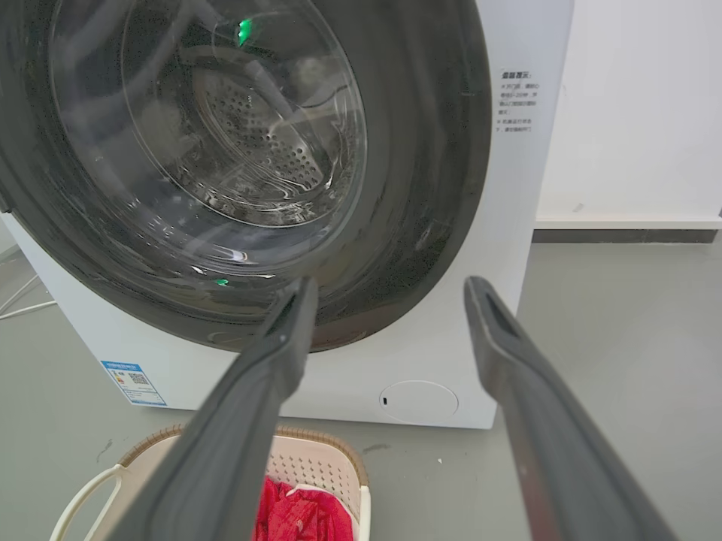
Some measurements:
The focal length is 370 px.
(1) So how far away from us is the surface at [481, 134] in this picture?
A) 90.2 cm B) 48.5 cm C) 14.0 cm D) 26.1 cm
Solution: D
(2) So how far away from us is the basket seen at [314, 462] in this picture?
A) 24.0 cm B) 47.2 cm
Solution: B
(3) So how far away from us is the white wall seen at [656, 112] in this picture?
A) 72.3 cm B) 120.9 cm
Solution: A
